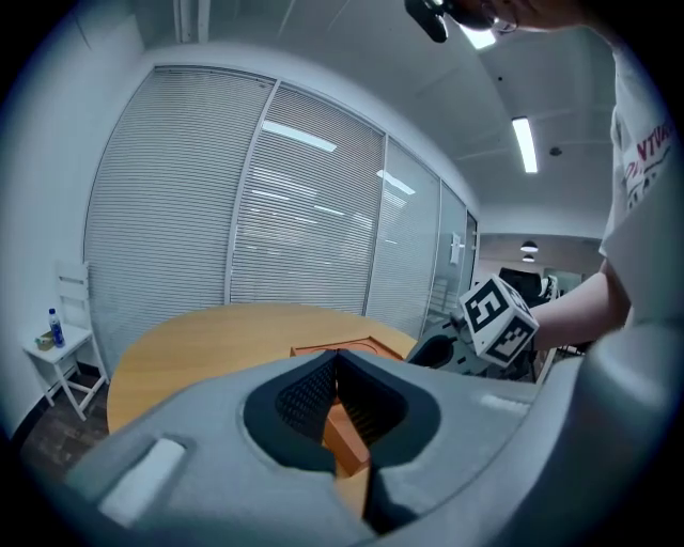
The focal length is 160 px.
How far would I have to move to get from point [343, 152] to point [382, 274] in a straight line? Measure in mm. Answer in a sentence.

The actual distance between point [343, 152] and point [382, 274] is close to 1146 millimetres.

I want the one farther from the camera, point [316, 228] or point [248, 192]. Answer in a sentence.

For point [316, 228] versus point [248, 192], the deeper object is point [316, 228].

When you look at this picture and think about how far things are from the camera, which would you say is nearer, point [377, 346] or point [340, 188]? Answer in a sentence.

Looking at point [377, 346] and point [340, 188], the camera sits closer to point [377, 346].

